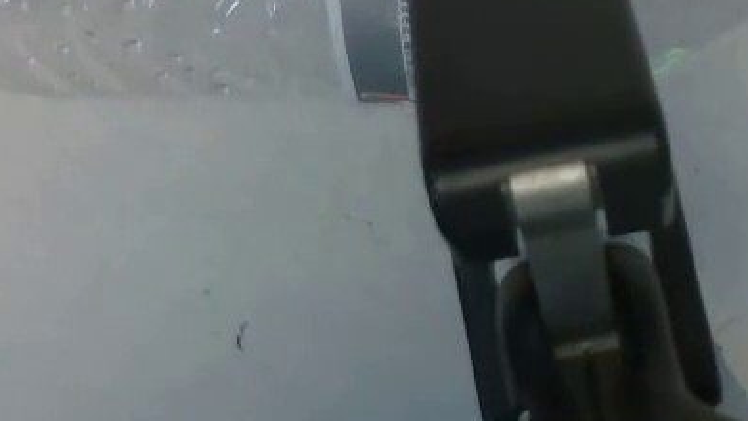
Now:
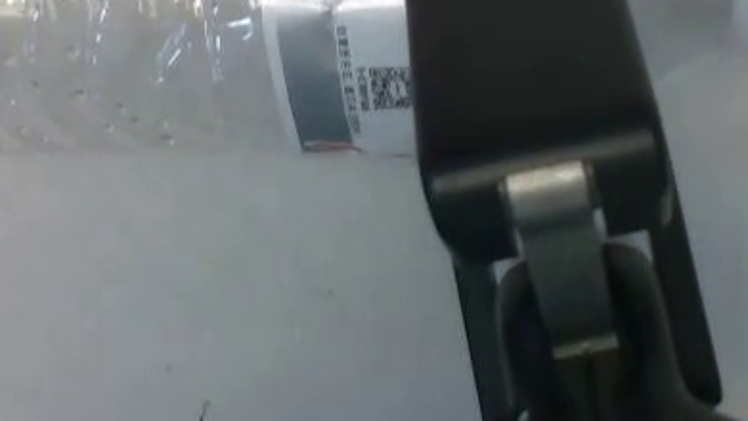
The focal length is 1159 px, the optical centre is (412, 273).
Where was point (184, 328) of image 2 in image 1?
[226, 257]
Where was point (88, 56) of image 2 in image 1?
[144, 6]
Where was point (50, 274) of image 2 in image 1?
[93, 203]
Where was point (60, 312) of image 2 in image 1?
[103, 240]
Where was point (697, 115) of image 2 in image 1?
out of view
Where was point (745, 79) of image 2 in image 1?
out of view
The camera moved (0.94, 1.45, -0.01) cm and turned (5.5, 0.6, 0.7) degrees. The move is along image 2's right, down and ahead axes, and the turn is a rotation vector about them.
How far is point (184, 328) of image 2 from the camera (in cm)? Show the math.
Match in image 1: (226, 257)
Lens distortion: small
With the camera's turn undone = (226, 257) rotated by (-5.5, -0.6, -0.7) degrees = (213, 371)
Disparity in y = 371 - 328 = 43 px
Pixels from centre = 371 - 273 = 98 px
Depth = (focal length * move down - pixels from centre * move ahead) / disparity = (1159 * 1.45 - 98 * (-0.01)) / 43 = (1680.55 - (-0.98)) / 43 = 1681.53 / 43 = 39.1 cm
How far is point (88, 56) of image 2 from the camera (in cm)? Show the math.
Match in image 1: (144, 6)
Lens distortion: small
With the camera's turn undone = (144, 6) rotated by (-5.5, -0.6, -0.7) degrees = (133, 124)
Disparity in y = 124 - 56 = 68 px
Pixels from centre = 124 - 273 = -149 px
Depth = (focal length * move down - pixels from centre * move ahead) / disparity = (1159 * 1.45 - (-149) * (-0.01)) / 68 = (1680.55 - 1.49) / 68 = 1679.06 / 68 = 24.7 cm
